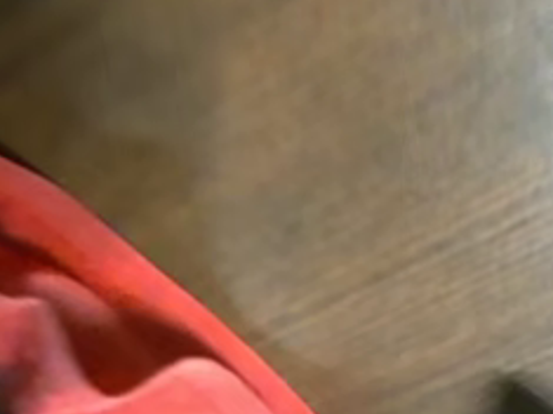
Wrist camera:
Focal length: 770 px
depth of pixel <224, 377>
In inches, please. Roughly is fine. It's about 6 inches away.
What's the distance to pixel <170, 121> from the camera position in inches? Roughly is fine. The camera is 6 inches from pixel <170, 121>.
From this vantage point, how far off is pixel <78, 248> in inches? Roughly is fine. Its depth is about 6 inches.
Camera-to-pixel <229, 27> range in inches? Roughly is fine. About 5 inches from the camera.
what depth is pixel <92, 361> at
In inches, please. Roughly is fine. It's roughly 6 inches from the lens.
